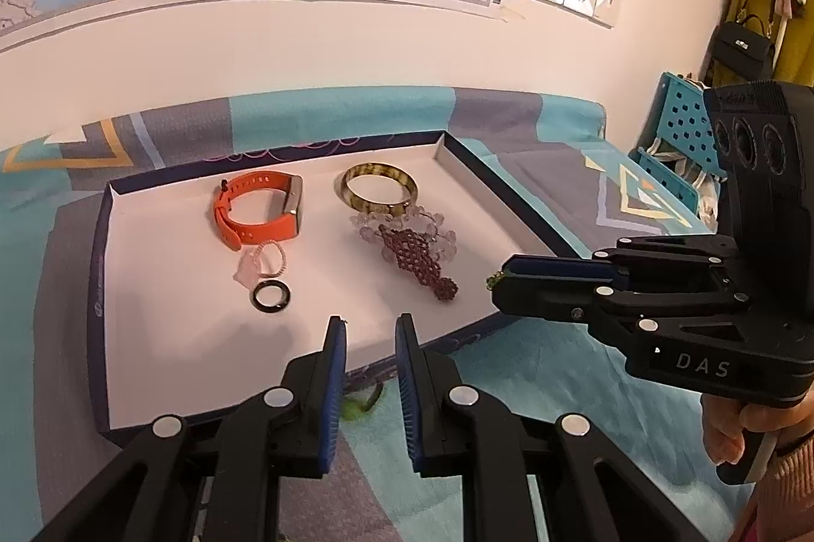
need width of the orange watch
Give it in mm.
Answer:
58 mm
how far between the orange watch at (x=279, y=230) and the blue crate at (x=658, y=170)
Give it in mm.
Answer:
915 mm
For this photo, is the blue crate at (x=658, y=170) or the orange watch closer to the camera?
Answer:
the orange watch
